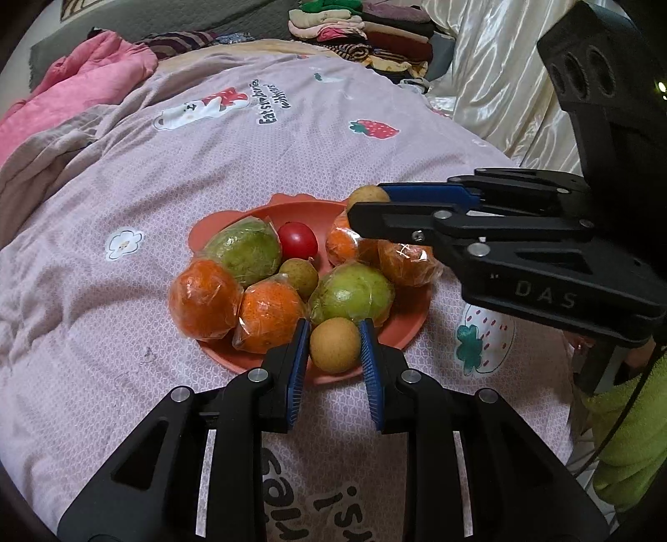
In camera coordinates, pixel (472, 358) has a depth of 15.3 cm.
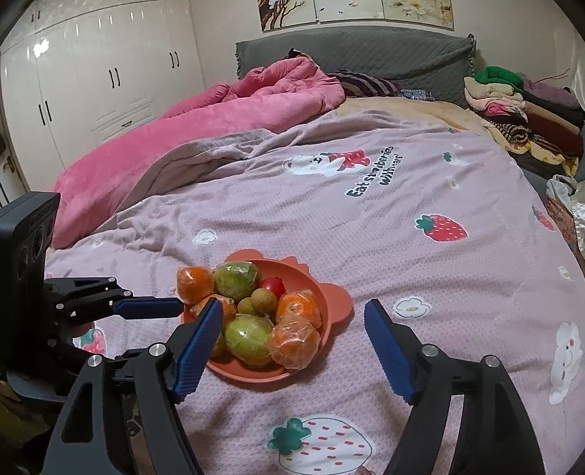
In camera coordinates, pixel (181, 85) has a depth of 208.7 cm.
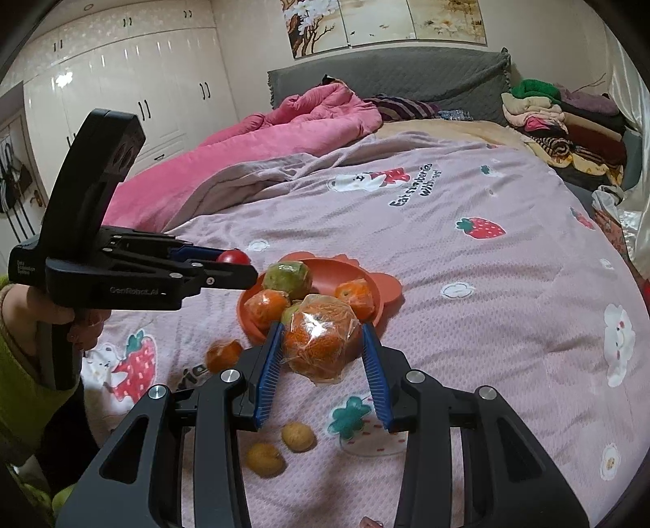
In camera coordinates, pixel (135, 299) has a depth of 9.8 cm.
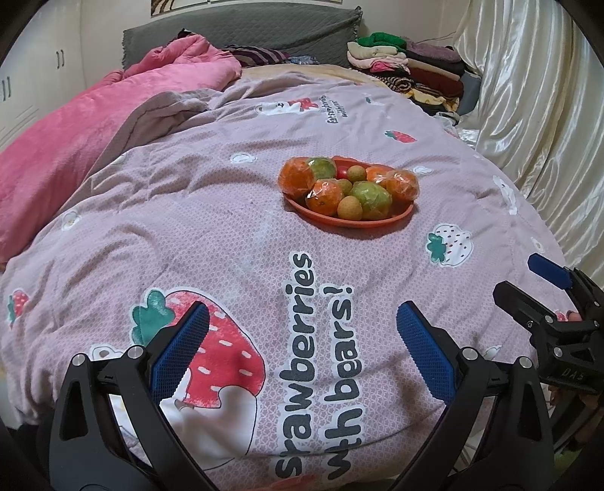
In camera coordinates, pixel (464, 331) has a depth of 15.6 cm.
